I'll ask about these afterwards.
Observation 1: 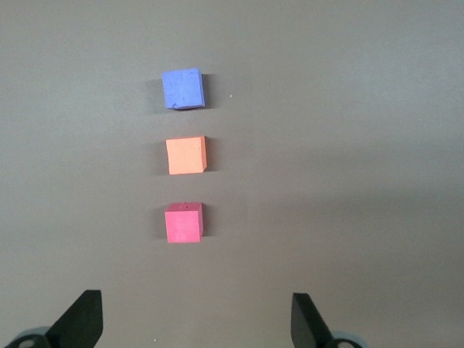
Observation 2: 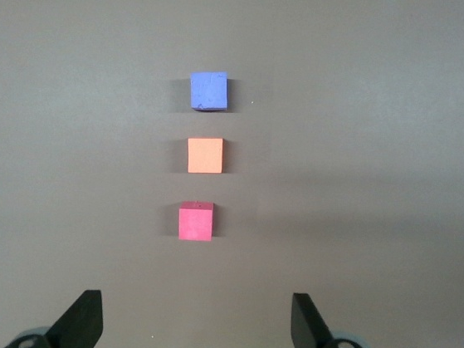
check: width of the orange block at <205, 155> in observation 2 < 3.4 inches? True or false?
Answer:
True
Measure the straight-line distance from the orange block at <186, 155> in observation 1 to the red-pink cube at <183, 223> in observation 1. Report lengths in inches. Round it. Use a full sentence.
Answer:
Measured point to point, the orange block at <186, 155> in observation 1 and the red-pink cube at <183, 223> in observation 1 are 5 inches apart.
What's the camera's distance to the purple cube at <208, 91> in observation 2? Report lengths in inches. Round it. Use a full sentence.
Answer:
The distance from the camera to the purple cube at <208, 91> in observation 2 is 22 inches.
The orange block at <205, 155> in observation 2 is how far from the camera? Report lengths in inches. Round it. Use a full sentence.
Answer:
Seen from the camera, the orange block at <205, 155> in observation 2 lies at a depth of 22 inches.
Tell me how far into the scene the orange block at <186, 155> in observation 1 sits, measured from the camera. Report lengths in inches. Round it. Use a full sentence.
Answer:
The orange block at <186, 155> in observation 1 lies at roughly 22 inches from the camera.
